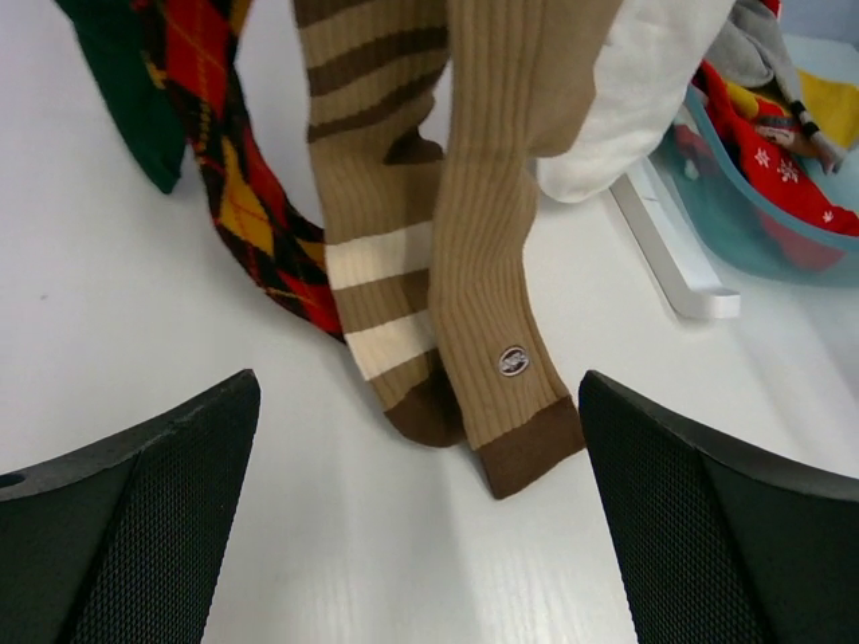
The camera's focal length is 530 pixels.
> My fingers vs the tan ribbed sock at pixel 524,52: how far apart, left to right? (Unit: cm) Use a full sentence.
For the fingers to line up with the tan ribbed sock at pixel 524,52, the hand should shift 3.6cm right.
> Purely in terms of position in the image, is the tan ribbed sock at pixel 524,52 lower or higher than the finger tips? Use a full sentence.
The tan ribbed sock at pixel 524,52 is higher in the image.
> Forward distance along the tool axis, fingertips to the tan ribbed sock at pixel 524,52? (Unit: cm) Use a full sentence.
The tan ribbed sock at pixel 524,52 lies ahead of the gripper tips, along the gripper axis, by 10.5cm.
